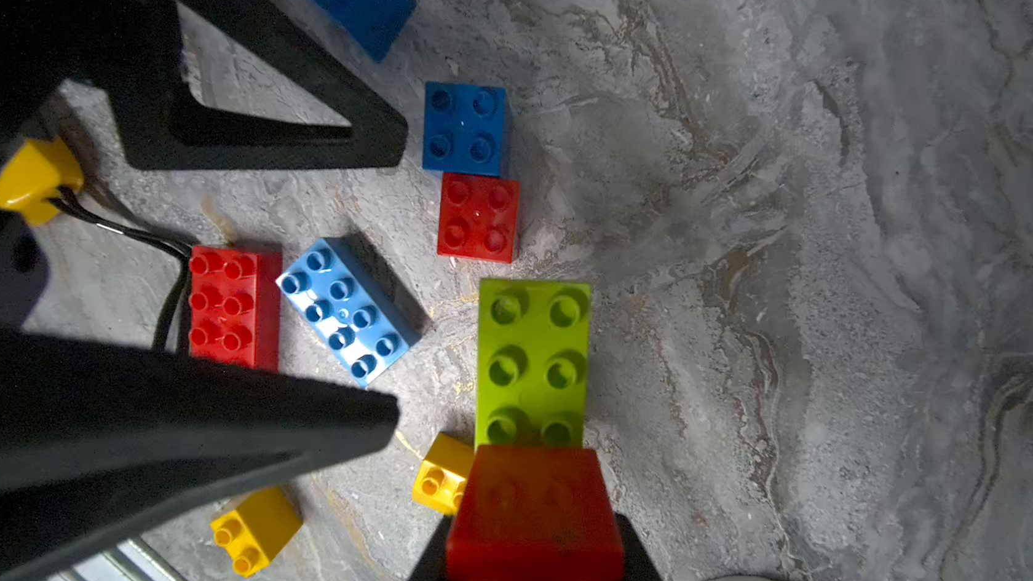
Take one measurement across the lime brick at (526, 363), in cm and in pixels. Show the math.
True size ≈ 3.1 cm
Edge pixels: (477, 362), (586, 365)
Size in the image = sqrt((586 - 477)^2 + (365 - 362)^2) = 109 px
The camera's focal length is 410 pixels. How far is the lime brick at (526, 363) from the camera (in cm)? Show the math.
Depth = focal length * true size / size in the image = 410 * 3.1 / 109 = 11.7 cm
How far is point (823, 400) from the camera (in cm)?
21.4
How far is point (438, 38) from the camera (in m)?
0.196
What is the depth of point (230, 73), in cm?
20.1
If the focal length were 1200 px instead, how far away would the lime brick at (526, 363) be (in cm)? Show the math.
Depth = focal length * true size / size in the image = 1200 * 3.1 / 109 = 34.1 cm
